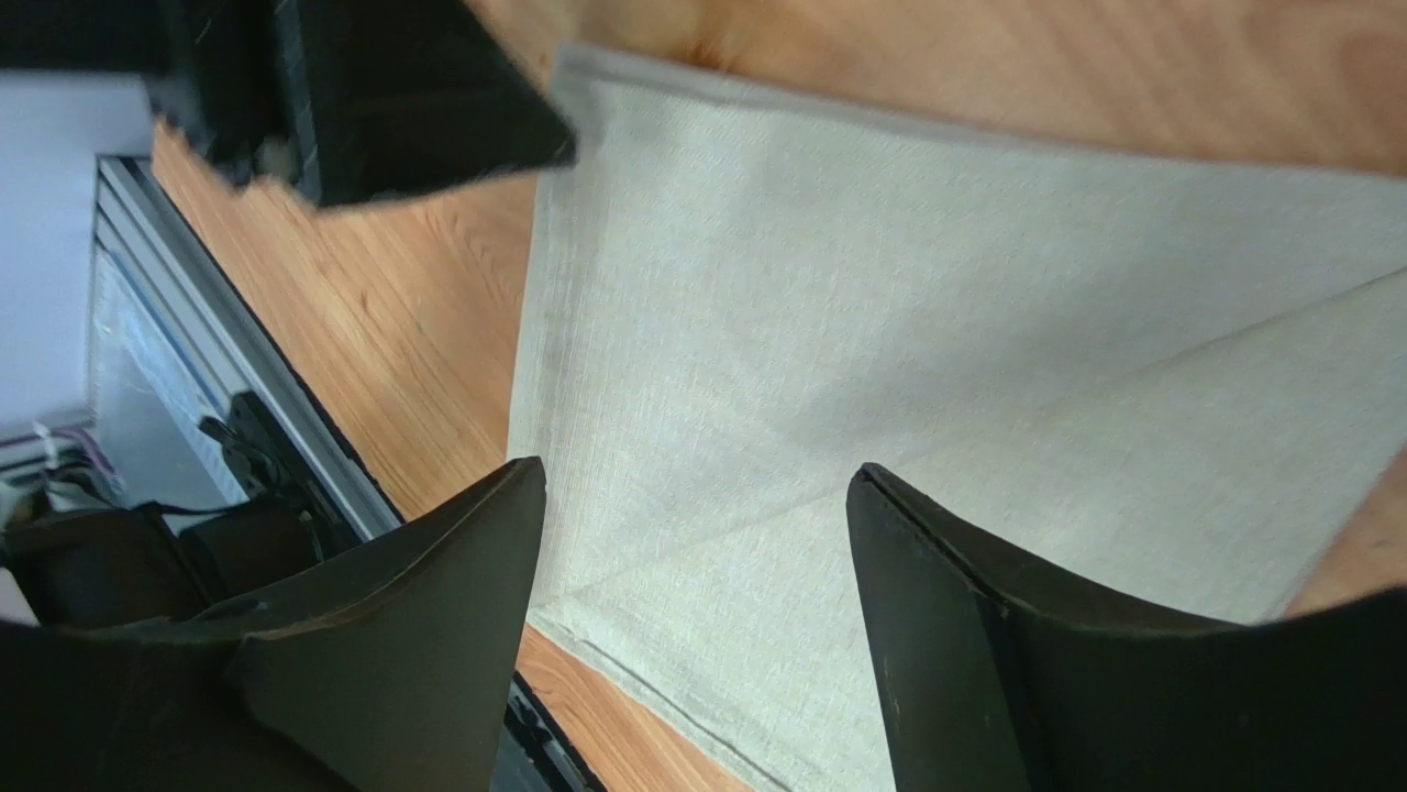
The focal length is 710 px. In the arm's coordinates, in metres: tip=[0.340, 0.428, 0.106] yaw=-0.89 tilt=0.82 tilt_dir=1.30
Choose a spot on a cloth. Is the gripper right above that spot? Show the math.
Cloth: at (1077, 328)
Spot straight below the gripper: (845, 388)
Gap right in the image ≈ 0.063 m
Gap up in the image ≈ 0.024 m
Image right, in the arm's axes = (cos(yaw), sin(yaw)) = (cos(-0.89), sin(-0.89)) = (0.629, -0.777)
Image up, in the arm's axes = (-sin(yaw), cos(yaw)) = (0.777, 0.629)
Move = gap right · image right + gap up · image up = 0.063 · (0.629, -0.777) + 0.024 · (0.777, 0.629) = (0.058, -0.034) m
Goal = tip + move = (0.340, 0.428) + (0.058, -0.034) = (0.398, 0.394) m
Distance to move = √(0.058² + (-0.034)²) = 0.067 m
Lined up (within 0.02 m)? 0.067 ≥ 0.02, so no
